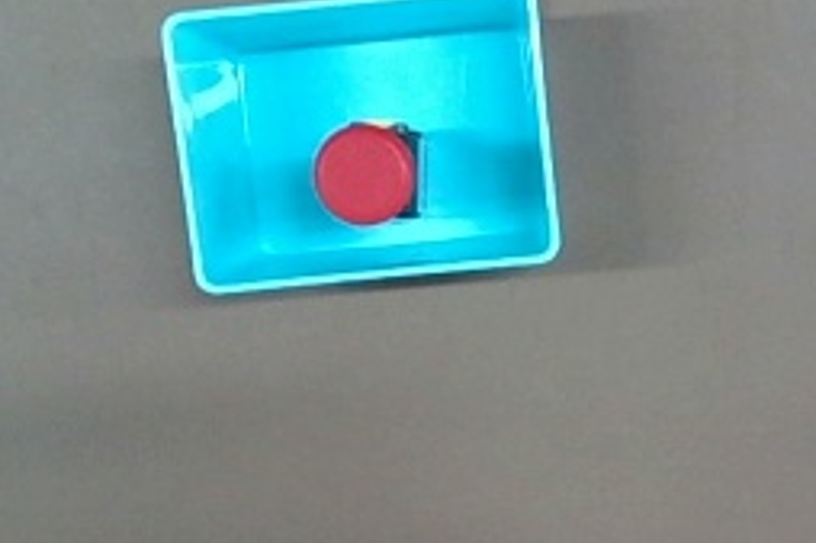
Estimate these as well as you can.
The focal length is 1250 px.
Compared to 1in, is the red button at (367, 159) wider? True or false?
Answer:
True.
